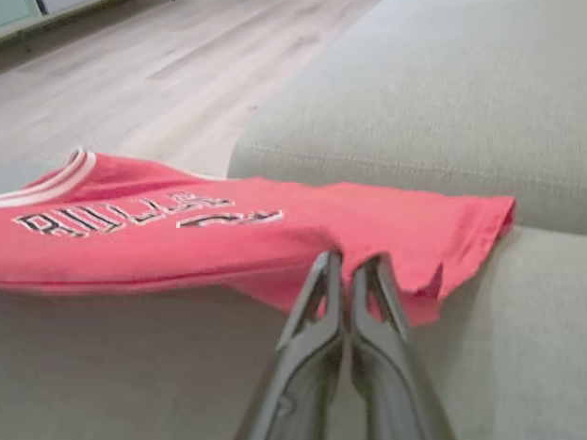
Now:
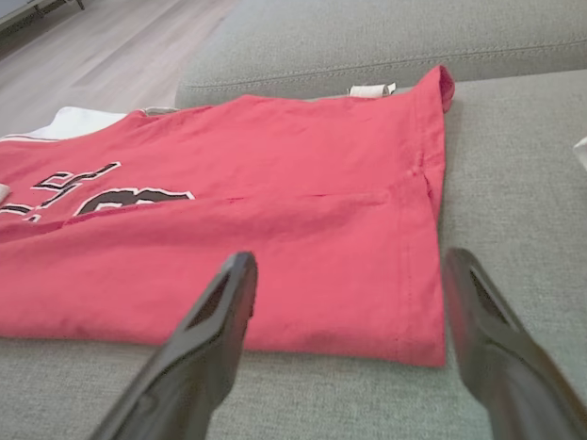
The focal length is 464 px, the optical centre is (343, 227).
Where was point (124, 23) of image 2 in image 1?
[208, 22]
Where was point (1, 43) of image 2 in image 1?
[91, 18]
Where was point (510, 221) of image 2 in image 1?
out of view
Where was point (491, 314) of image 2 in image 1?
on the gripper
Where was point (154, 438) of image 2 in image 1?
on the gripper
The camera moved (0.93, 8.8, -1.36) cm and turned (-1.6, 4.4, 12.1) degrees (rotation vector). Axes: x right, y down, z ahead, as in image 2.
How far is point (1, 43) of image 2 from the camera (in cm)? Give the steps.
Same point in image 1: (91, 18)
Lens distortion: too large to triangulate
Estimated depth ≈ 245.8 cm
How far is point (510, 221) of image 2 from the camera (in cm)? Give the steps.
Same point in image 1: out of view, so can't triangulate
Estimated depth ≈ 21.3 cm
